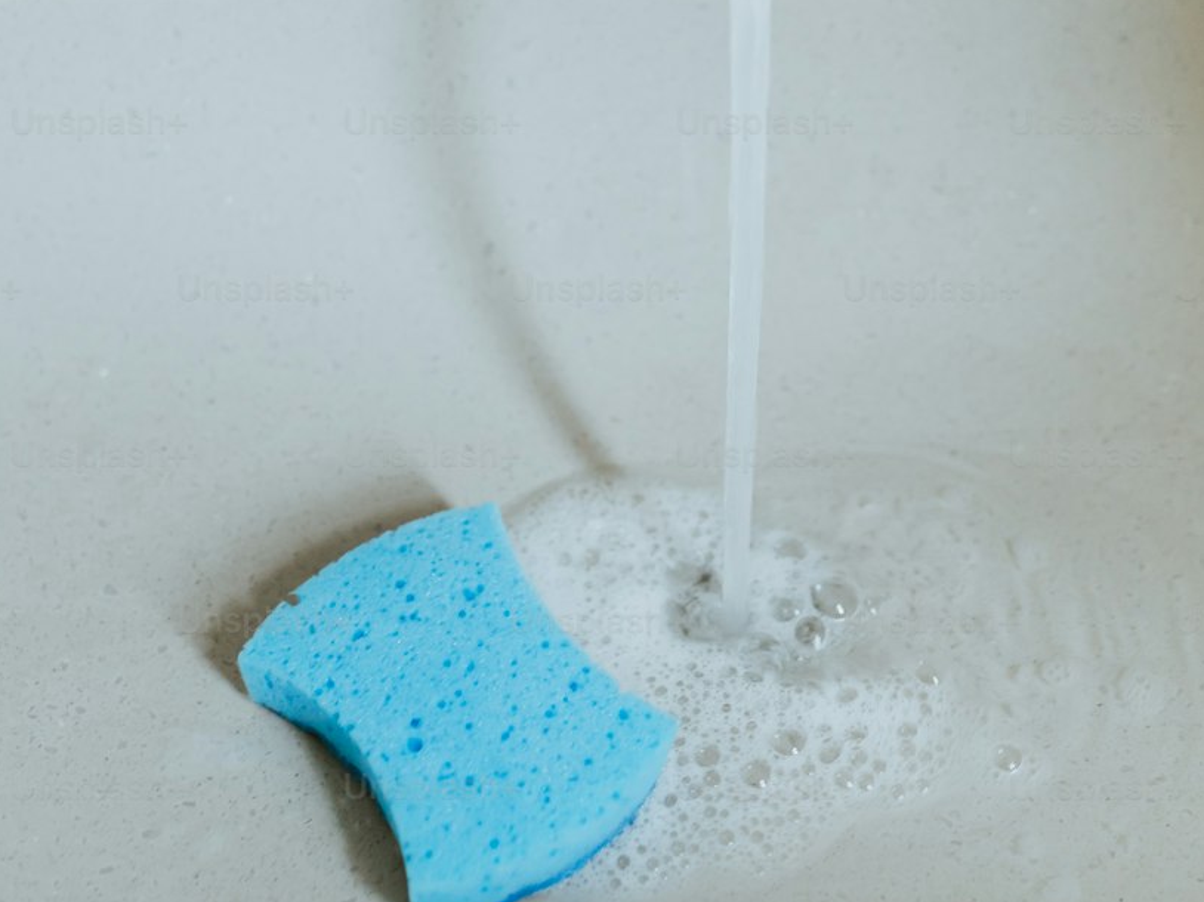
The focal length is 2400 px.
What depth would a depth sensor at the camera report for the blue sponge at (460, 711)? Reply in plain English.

622 mm.

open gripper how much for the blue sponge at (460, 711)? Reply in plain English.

I'd say 63 mm.

